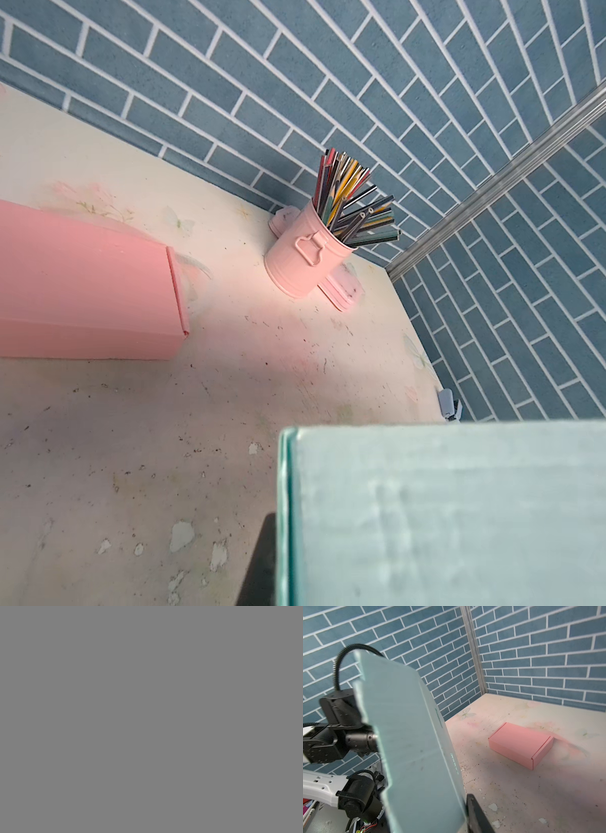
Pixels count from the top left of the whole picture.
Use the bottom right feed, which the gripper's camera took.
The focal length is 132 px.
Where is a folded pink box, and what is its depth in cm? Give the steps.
Location: (519, 742)
Edge pixels: (511, 759), (527, 728)
Size in the image = sqrt((527 - 511)**2 + (759 - 728)**2) = 35 px
True size ~ 11.3 cm
Distance = focal length * true size / size in the image = 132 * 11.3 / 35 = 42.6 cm
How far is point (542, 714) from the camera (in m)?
0.522
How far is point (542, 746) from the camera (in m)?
0.367
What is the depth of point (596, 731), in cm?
38.8
